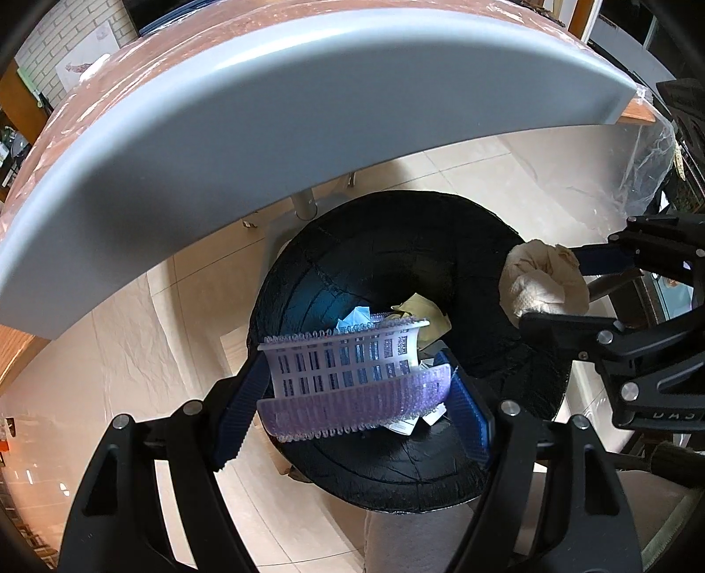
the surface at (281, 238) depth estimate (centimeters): 81.6
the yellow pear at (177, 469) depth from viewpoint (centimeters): not in the image
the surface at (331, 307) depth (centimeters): 27.8
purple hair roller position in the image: (353, 375)
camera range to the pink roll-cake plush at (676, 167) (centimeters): not in this picture
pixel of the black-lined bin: (388, 273)
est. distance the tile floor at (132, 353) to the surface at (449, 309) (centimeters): 49.3
